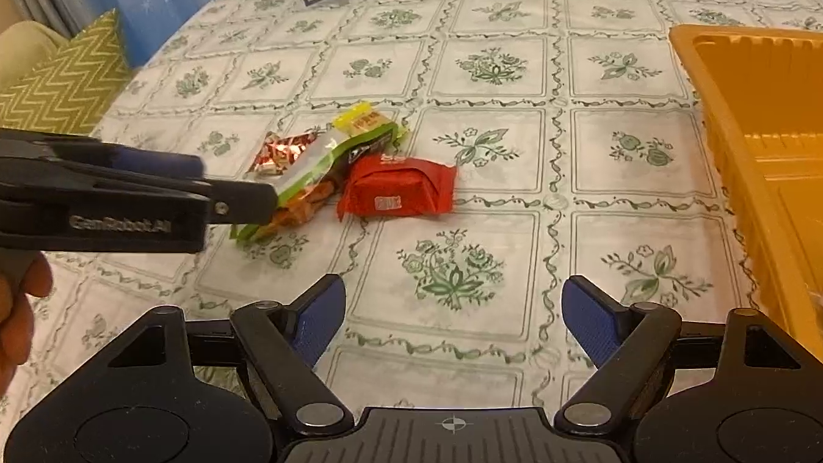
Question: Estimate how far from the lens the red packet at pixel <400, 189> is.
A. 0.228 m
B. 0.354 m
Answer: A

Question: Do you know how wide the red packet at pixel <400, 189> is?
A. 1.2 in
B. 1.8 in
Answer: A

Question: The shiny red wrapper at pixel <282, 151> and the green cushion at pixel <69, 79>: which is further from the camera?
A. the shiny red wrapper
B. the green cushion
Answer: B

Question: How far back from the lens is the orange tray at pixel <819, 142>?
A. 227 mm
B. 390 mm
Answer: A

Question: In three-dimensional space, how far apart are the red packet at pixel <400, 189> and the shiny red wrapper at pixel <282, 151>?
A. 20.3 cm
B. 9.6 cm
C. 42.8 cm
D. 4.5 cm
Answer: B

